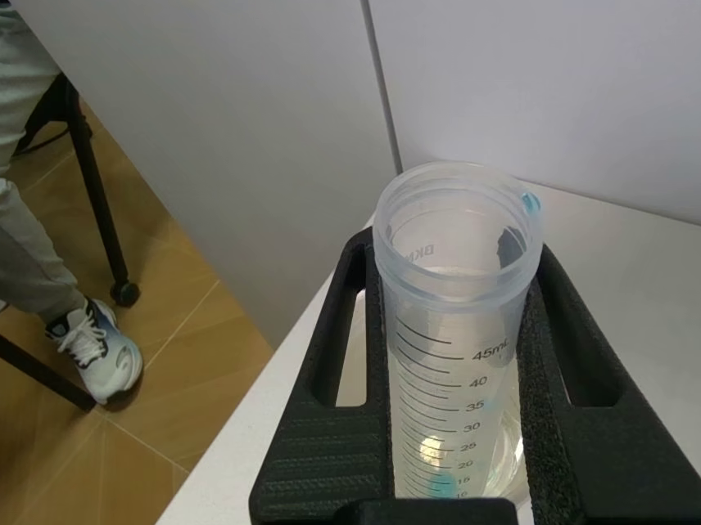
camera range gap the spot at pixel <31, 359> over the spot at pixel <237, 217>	455 mm
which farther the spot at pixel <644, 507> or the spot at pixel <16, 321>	the spot at pixel <16, 321>
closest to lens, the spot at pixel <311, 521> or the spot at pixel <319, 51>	the spot at pixel <311, 521>
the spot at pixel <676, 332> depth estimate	240 mm
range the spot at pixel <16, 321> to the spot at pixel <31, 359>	365 mm
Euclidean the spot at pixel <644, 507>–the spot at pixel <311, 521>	41 mm
